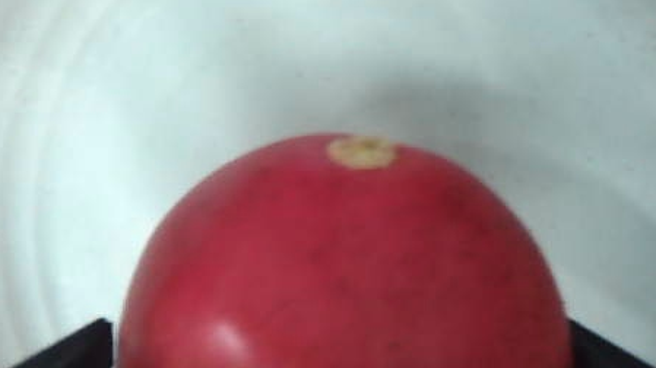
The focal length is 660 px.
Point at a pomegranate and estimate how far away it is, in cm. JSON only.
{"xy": [341, 343], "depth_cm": 8.1}
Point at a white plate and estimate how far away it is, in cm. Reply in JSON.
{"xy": [145, 8], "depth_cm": 15.2}
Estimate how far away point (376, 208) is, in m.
0.090
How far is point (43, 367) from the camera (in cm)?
10.3
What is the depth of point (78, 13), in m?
0.149
